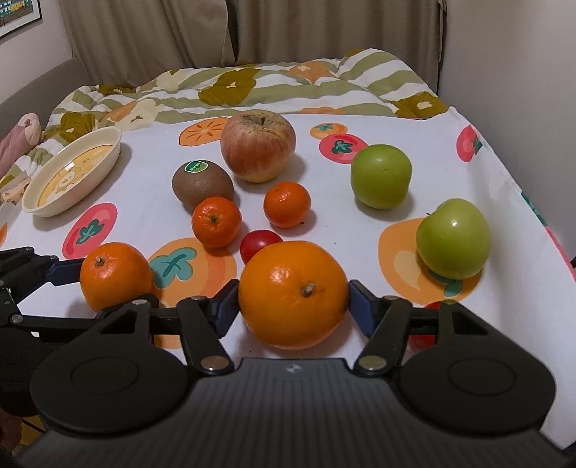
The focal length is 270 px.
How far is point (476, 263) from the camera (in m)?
0.144
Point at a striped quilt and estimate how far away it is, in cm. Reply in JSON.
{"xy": [252, 86], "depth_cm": 83.6}
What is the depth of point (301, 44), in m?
1.134
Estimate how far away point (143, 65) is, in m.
1.225
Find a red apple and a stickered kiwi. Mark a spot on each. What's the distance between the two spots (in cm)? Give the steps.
Red apple: pixel (257, 146), depth ≈ 21.6 cm
Stickered kiwi: pixel (202, 185), depth ≈ 21.4 cm
Offset across the image ≈ 5.6 cm
Depth offset = 21.6 − 21.4 = 0.2 cm
Straight-line distance = √(offset across the image² + depth offset²) = √(5.6² + 0.2²) = 5.6 cm
